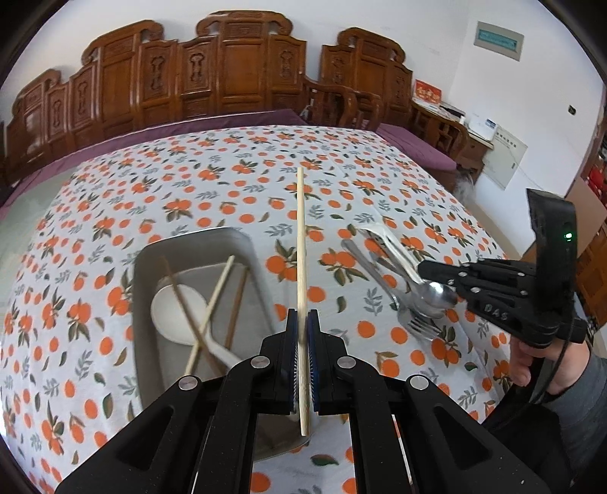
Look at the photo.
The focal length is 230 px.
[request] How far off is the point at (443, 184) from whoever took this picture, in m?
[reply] 1.105
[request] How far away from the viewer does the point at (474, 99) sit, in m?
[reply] 1.171
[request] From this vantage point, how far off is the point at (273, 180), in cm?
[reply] 40.2
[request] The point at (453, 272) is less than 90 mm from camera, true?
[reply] no
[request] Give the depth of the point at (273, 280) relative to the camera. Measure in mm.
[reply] 262
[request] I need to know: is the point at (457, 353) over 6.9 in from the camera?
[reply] yes
